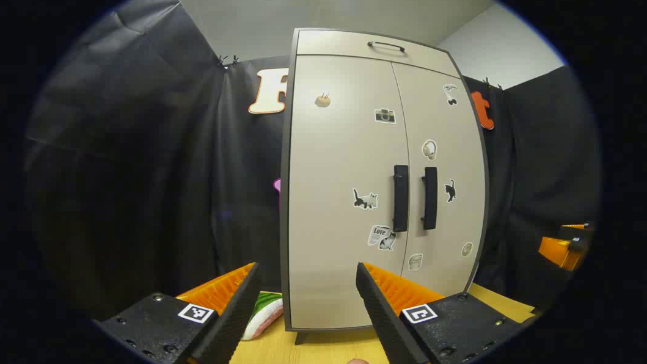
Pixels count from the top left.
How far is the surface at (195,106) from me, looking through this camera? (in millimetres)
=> around 588 mm
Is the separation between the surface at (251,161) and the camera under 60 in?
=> yes
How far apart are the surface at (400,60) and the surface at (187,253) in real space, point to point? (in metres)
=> around 0.991 m
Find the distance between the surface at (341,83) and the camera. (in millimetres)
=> around 385 mm
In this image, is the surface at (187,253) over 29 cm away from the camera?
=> yes
